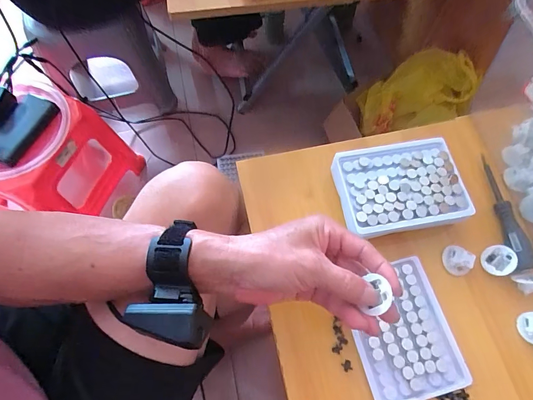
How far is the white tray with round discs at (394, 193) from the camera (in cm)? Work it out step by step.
Edge pixels: (339, 198), (460, 175)
Actual size ≈ 13.9 cm
Size in pixels = √((460 − 339)² + (198 − 175)²) = 123 px
Focal length ≈ 340 px
Distance = focal length × actual size / size in pixels = 340 × 13.9 / 123 = 38.4 cm
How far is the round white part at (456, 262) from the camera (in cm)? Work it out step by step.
Edge pixels: (441, 258), (476, 258)
Actual size ≈ 3.7 cm
Size in pixels = 476 − 441 = 35 px
Distance = focal length × actual size / size in pixels = 340 × 3.7 / 35 = 35.9 cm
